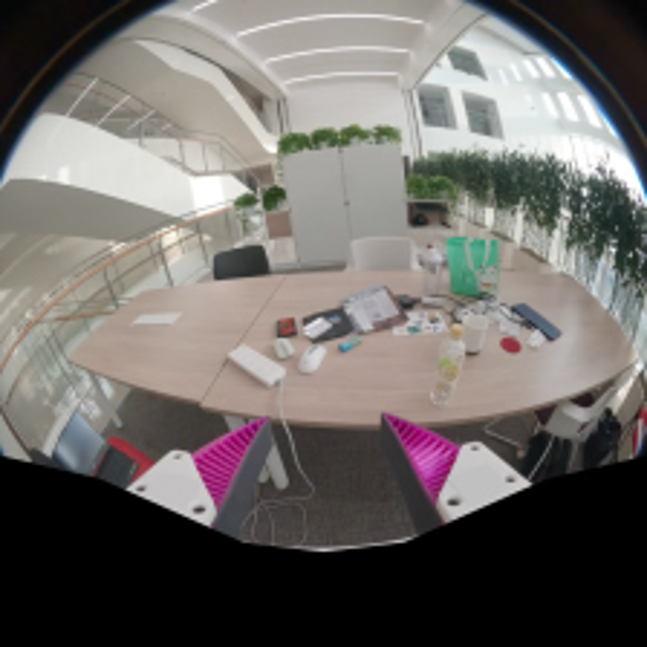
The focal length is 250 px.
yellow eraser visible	No.
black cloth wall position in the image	Can't see any black cloth wall.
